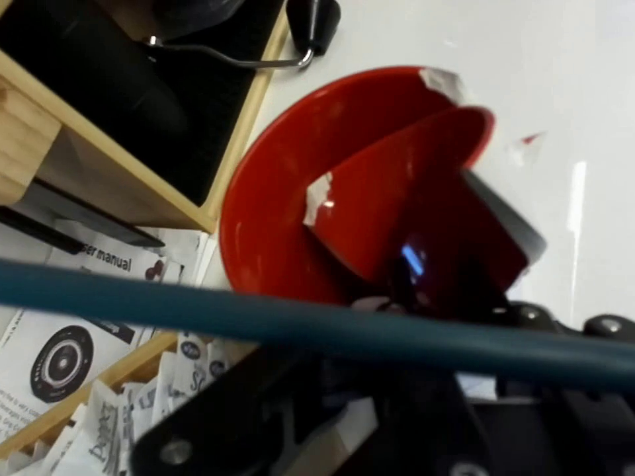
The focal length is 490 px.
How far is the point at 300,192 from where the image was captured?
6.53 inches

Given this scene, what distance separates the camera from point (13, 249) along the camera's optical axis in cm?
33.8

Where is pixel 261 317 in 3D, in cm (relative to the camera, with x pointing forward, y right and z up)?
(8.8, -1.0, -1.4)

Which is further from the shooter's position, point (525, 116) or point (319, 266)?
point (525, 116)

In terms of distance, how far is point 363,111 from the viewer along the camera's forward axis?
0.158 m

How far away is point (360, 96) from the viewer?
6.10 inches

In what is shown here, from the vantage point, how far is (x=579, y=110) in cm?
24.0

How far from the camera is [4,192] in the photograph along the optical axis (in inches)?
7.48

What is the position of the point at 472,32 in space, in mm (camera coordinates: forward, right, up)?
(292, 95, 126)

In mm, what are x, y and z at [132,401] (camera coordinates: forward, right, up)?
(190, -70, -63)

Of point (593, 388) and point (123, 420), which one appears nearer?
point (593, 388)

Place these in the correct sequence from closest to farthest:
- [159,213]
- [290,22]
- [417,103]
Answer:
[417,103] → [159,213] → [290,22]

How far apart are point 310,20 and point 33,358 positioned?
0.272 m

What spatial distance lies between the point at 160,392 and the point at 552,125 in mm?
221

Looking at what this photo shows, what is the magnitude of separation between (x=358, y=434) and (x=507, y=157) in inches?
6.01

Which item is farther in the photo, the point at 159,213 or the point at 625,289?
the point at 159,213

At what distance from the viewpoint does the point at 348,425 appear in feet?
0.723

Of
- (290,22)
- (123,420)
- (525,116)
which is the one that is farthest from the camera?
(290,22)

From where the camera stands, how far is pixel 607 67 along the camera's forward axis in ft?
0.802

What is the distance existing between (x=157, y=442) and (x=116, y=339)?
0.738 ft

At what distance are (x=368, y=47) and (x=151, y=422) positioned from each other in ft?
0.841

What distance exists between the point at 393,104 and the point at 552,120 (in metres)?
0.133

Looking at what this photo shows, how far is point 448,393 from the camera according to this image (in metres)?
0.087
